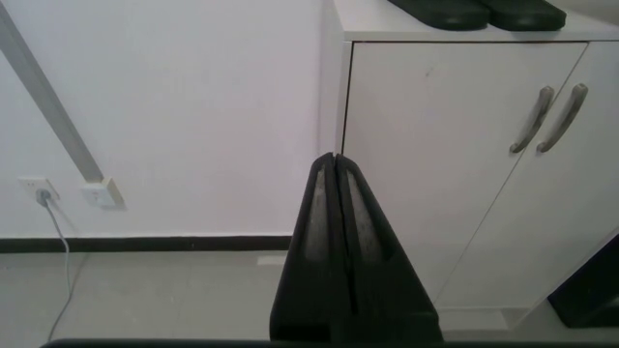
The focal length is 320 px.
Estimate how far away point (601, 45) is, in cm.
26.7
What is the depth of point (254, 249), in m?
0.800
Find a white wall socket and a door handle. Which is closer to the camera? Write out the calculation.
White wall socket: at (33, 183), depth ≈ 64.5 cm
Door handle: at (546, 92), depth ≈ 28.8 cm
Comparison: 28.8 < 64.5
Closer to the camera: door handle
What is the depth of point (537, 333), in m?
0.696
